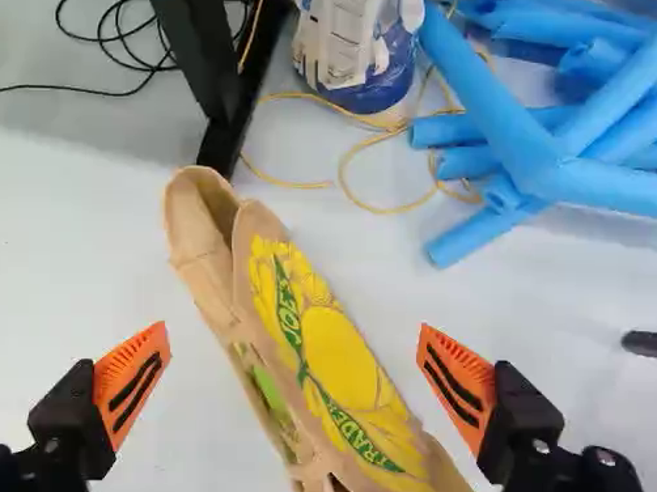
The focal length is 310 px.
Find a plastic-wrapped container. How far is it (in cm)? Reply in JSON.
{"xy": [360, 25], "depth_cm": 47.0}
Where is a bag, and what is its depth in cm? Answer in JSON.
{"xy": [319, 333], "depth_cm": 45.8}
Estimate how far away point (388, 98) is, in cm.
59.9
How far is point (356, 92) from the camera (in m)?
0.587
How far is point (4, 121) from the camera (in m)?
0.654
